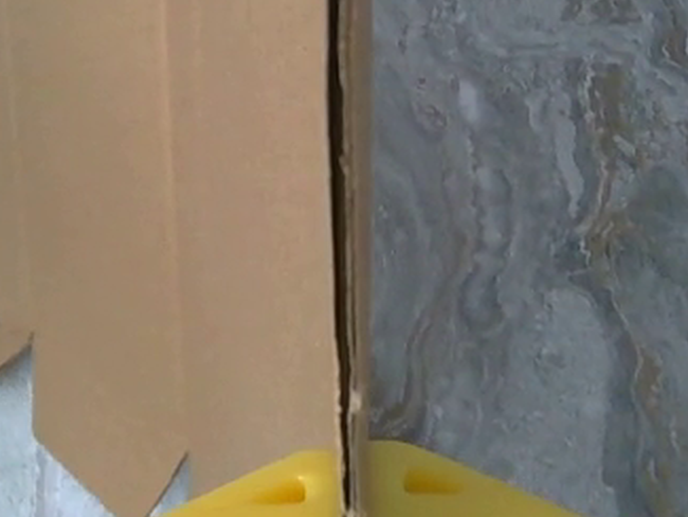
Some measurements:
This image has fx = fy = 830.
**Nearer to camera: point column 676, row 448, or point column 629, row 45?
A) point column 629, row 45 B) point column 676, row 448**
B

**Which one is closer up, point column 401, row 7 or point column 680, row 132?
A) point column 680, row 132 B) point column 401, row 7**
A

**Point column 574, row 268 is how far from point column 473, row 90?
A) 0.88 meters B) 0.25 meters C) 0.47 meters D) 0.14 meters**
D

